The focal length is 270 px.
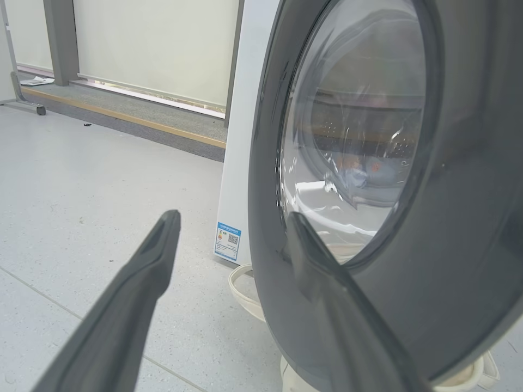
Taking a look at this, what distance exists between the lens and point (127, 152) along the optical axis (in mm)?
1340

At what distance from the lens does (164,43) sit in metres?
1.655

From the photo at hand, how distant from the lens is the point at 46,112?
1.677 metres

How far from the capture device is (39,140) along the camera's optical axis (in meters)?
1.300

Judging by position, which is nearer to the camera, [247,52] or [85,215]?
[247,52]

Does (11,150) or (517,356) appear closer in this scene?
(517,356)

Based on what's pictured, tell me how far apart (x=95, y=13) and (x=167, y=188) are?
1508mm

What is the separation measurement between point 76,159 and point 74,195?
332mm

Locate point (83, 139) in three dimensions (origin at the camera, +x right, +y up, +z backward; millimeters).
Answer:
(-984, 314, -1398)

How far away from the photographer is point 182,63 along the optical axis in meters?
1.691

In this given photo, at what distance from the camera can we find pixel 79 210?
0.889 m

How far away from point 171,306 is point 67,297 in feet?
0.832

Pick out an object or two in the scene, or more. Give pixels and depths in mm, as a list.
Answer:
- small blue label (228, 241): 740 mm

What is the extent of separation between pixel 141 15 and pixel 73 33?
600 millimetres

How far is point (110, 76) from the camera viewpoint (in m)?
1.866

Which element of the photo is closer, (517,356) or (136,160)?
(517,356)

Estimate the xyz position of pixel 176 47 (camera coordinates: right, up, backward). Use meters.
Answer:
(-0.545, 0.952, -1.648)

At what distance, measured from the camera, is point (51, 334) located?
526mm
